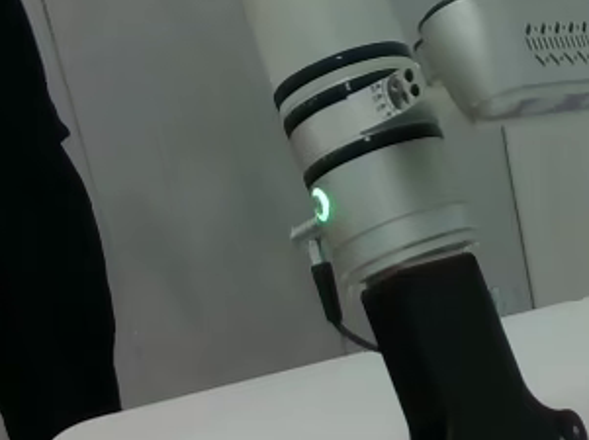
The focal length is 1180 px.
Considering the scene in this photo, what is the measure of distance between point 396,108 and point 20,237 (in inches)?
38.78

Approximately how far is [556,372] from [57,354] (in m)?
0.857

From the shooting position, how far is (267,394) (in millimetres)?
743

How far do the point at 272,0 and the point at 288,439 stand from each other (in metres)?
0.296

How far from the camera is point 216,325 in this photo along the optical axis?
216.6 cm

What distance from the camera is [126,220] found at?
2.093 m

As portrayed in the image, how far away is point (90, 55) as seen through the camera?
202.0 centimetres

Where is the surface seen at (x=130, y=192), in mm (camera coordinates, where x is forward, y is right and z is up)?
(2083, -282, 48)

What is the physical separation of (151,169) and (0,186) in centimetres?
74.4

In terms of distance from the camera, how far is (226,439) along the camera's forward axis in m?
0.695

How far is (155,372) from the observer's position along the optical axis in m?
2.170

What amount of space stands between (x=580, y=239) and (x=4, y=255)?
3.043 feet

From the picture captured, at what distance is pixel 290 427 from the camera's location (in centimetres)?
69.2

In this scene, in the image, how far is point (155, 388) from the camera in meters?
2.177

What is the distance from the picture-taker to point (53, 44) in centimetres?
200.9

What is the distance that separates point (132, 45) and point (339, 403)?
1.411m

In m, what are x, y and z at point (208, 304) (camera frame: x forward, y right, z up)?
(2.154, -0.153, -0.151)

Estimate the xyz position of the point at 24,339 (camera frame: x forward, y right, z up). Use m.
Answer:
(1.409, -0.307, -0.136)
